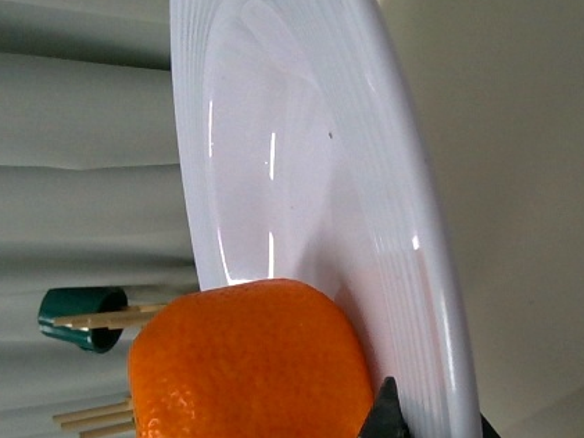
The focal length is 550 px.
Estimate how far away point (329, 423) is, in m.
0.13
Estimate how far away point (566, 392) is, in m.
0.17
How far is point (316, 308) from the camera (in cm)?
14.4
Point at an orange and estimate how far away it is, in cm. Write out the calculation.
Location: (251, 390)
Endpoints: (137, 422), (368, 377)
Size in the image = √((368 − 137)² + (422 − 377)²) = 235 px
True size ≈ 5.5 cm
Depth = focal length × true size / size in the image = 550 × 5.5 / 235 = 12.9 cm
